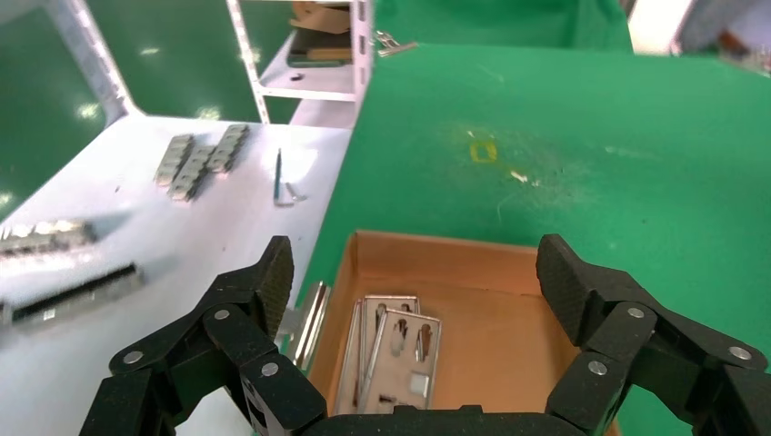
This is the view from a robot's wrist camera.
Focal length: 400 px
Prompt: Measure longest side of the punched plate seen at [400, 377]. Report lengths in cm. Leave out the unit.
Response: 7.0

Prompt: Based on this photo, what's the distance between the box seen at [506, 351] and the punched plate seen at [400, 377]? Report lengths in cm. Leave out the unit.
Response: 8.5

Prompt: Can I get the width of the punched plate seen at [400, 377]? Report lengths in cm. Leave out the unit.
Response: 4.8

